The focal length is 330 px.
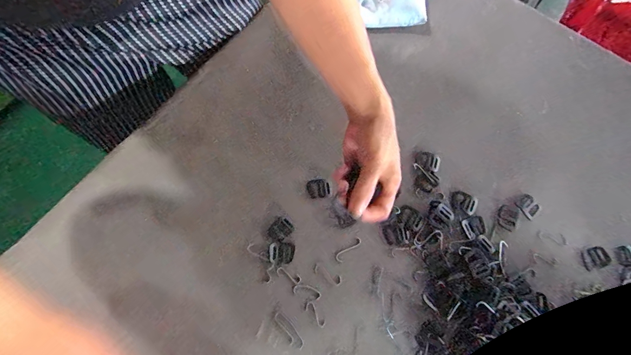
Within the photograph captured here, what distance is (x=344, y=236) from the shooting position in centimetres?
41.6

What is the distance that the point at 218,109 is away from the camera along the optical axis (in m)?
0.467

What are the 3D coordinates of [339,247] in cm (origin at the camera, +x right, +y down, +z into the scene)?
(3.0, 8.9, 41.3)

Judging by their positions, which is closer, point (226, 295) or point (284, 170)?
point (226, 295)

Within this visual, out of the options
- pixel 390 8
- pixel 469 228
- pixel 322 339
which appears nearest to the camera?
pixel 322 339

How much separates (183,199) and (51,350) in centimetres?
23.7

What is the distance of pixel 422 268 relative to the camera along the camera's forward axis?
1.332 feet

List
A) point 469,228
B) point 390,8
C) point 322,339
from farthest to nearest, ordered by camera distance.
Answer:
point 390,8
point 469,228
point 322,339

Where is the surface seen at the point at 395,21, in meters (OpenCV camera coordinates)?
(0.120, -0.234, 0.491)

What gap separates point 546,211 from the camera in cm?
42.7

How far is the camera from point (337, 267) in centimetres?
40.6

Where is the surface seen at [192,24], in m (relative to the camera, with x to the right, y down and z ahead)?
(-0.166, -0.208, 0.443)

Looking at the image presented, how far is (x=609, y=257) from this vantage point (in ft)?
1.355

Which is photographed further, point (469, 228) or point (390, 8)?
point (390, 8)

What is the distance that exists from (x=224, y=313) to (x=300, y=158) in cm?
21.7

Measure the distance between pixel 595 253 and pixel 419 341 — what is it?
254 mm

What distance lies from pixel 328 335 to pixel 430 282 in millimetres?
138

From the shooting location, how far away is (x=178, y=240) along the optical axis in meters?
0.416

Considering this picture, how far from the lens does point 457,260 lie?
0.406 m

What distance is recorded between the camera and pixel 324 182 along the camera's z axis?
43.4 centimetres

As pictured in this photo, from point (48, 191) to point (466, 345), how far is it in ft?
1.708

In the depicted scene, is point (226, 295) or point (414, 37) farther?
point (414, 37)

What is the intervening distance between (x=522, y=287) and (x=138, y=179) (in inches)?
19.81
